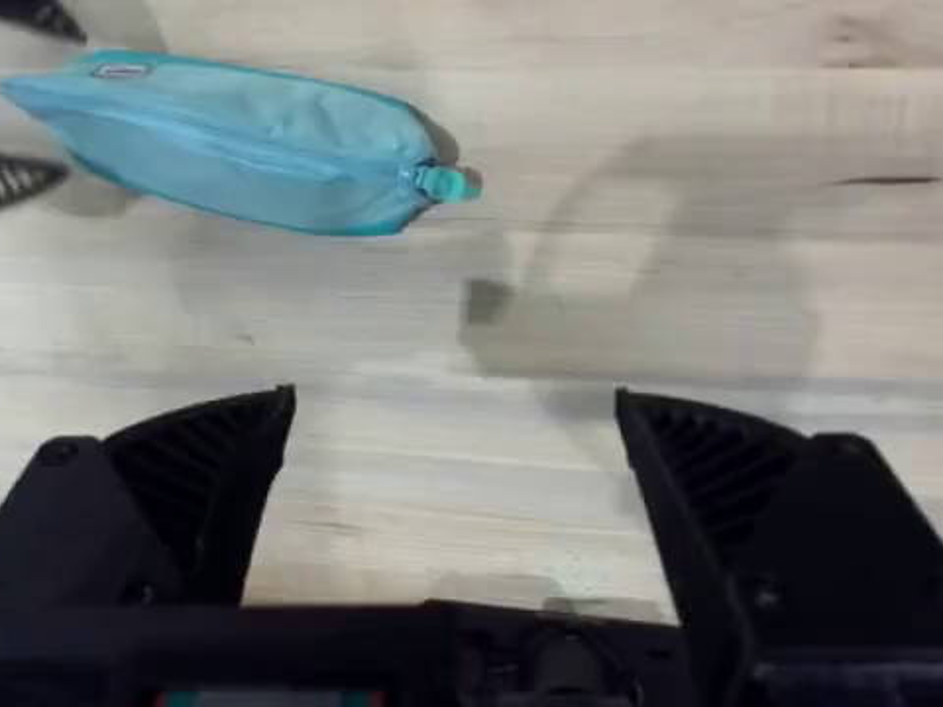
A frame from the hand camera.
Q: How long is the bag in reality, in cm? Round it. Use a full sentence.
A: Measured along its longest side, the bag is about 26 cm.
Q: Does the bag measure less than 10 cm from side to side?
A: yes
Q: Give the depth of the bag relative to the camera. Use cm. Round it. Use a full sentence.
A: In this image, the depth of the bag is roughly 35 cm.
